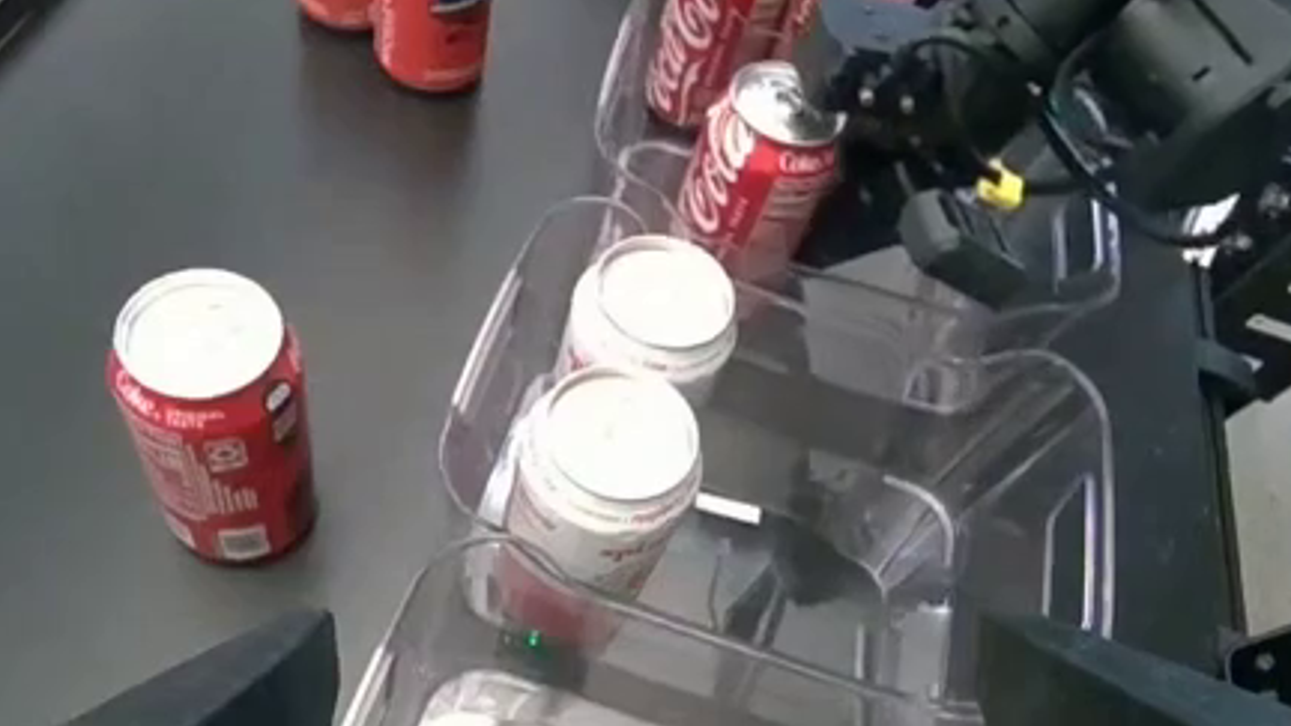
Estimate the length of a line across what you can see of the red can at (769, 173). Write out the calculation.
Real size: about 6.2 cm
Opposite edges: (700, 134), (820, 202)
Apparent size = sqrt((820 - 700)^2 + (202 - 134)^2) = 138 px
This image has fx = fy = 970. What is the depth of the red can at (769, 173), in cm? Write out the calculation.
Depth = focal length * real size / apparent size = 970 * 6.2 / 138 = 43.6 cm
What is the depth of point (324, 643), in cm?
10.7
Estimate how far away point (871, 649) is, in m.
0.45
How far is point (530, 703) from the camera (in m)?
0.41
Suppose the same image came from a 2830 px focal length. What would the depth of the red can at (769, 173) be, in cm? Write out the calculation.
Depth = focal length * real size / apparent size = 2830 * 6.2 / 138 = 127.1 cm
